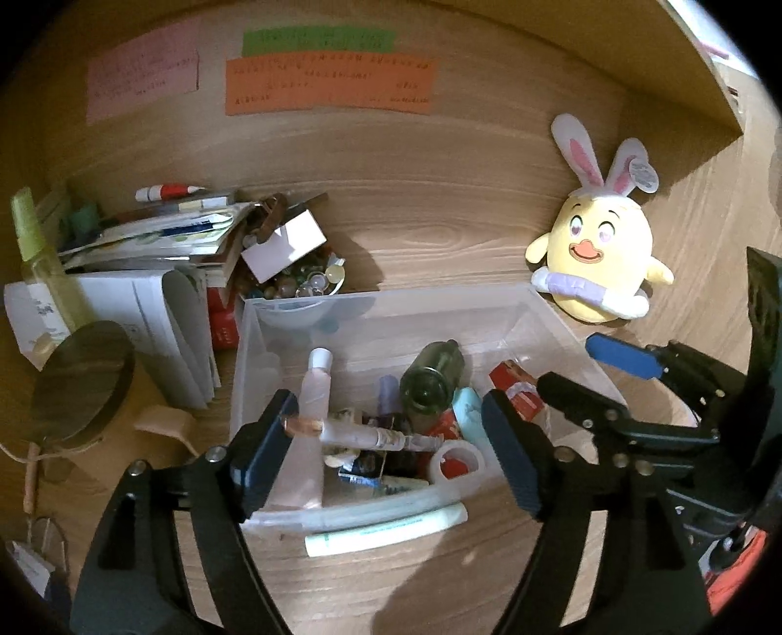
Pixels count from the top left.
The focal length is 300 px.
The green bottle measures 1.5 inches across.
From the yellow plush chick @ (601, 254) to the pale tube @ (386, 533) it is 13.9 inches.
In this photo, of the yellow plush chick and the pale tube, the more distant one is the yellow plush chick.
